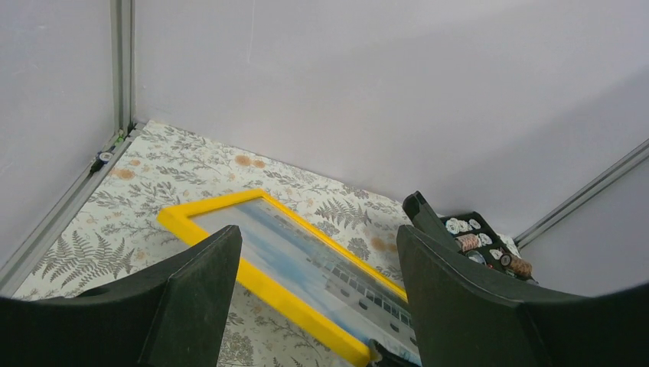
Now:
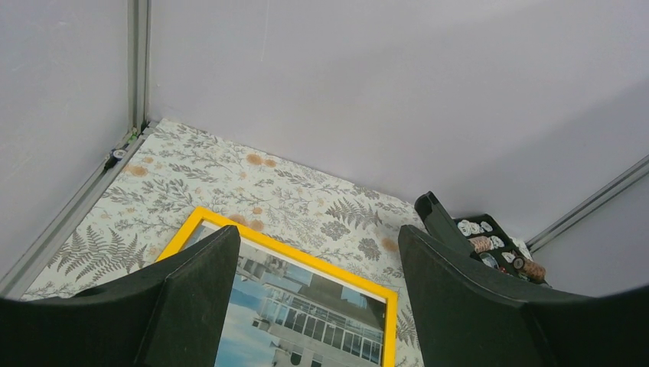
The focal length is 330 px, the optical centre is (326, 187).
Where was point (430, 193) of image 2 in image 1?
[417, 192]
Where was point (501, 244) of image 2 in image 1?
[489, 241]
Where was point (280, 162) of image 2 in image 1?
[269, 163]
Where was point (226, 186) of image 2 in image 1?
[214, 188]
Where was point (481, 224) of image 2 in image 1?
[469, 222]
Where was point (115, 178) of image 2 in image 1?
[102, 182]
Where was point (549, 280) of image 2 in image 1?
[536, 276]
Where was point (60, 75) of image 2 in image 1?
[40, 79]
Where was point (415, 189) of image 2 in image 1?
[403, 189]
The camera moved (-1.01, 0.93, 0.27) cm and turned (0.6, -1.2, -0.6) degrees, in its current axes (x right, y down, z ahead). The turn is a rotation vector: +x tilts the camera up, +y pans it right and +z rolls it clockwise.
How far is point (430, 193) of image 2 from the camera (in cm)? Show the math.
In image 1: (417, 192)
Lens distortion: small
Corrected for the turn = (417, 192) rotated by (-0.6, 1.2, 0.6) degrees = (424, 196)
Parallax in x = 424 − 430 = -6 px, too small to triangulate
Estimated depth ≈ 67.5 cm
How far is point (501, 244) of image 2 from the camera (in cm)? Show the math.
In image 1: (489, 241)
Lens distortion: small
Corrected for the turn = (489, 241) rotated by (-0.6, 1.2, 0.6) degrees = (497, 247)
Parallax in x = 497 − 501 = -4 px, too small to triangulate
Estimated depth ≈ 88.9 cm
